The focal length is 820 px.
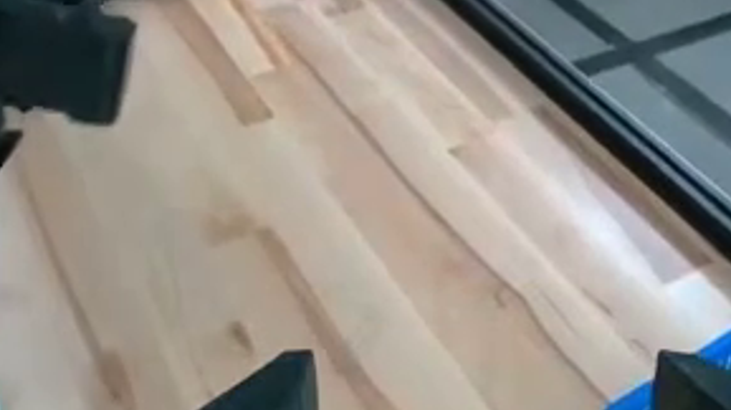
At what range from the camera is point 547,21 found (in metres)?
2.231

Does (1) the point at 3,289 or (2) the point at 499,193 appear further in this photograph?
(2) the point at 499,193

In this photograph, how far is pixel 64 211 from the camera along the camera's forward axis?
50.5 cm

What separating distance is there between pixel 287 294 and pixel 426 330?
0.080m

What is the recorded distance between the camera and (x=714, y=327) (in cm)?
43.6

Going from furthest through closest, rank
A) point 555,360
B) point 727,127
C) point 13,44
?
point 727,127 > point 555,360 > point 13,44

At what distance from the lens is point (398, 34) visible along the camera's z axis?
64.4cm

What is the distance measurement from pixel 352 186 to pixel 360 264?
6.7cm

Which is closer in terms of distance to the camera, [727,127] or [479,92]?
[479,92]

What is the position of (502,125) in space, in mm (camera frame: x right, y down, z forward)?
(94, -54, 564)

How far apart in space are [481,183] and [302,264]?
129 millimetres

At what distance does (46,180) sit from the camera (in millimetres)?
523

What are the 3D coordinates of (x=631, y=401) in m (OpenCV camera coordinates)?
(0.113, 0.083, 0.340)

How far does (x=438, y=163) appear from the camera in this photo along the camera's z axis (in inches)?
21.10

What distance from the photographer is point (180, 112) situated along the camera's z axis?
1.885 ft

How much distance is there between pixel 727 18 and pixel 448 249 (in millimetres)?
2089

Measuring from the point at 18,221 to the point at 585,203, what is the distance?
34.1cm

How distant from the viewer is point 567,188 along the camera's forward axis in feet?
1.703

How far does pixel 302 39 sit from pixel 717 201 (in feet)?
1.070

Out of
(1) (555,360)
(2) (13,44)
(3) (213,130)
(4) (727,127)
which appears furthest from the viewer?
(4) (727,127)

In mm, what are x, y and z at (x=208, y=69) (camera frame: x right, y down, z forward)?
(-111, -97, 609)

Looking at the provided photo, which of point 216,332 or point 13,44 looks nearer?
point 13,44

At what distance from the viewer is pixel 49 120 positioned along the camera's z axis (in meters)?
0.567
